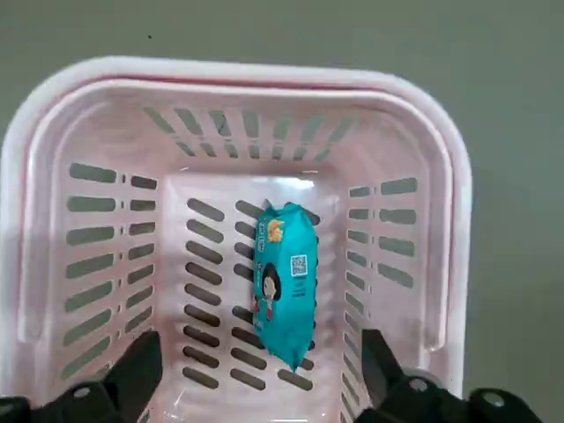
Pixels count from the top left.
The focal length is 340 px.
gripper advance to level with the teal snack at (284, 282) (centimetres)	9.0
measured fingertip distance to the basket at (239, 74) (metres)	0.114
